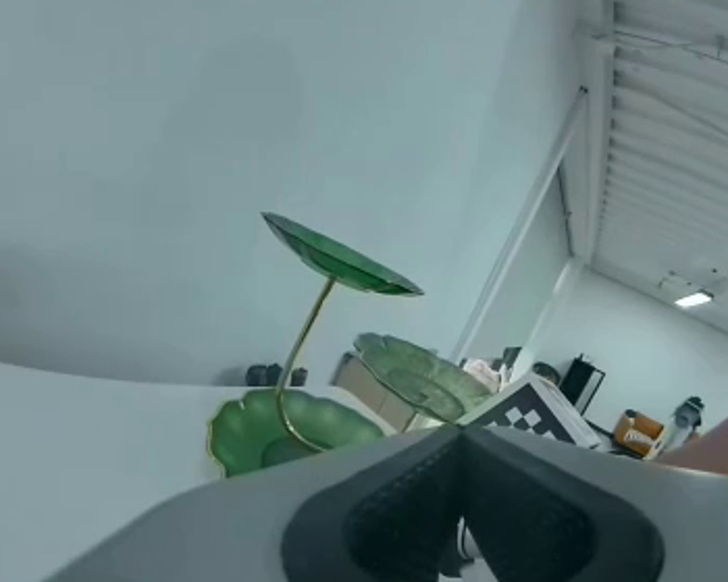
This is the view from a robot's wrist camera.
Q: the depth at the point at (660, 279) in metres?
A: ~3.20 m
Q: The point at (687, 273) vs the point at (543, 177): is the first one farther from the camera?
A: yep
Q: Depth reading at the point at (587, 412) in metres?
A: ~4.00 m
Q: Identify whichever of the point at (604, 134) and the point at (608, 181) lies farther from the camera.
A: the point at (608, 181)
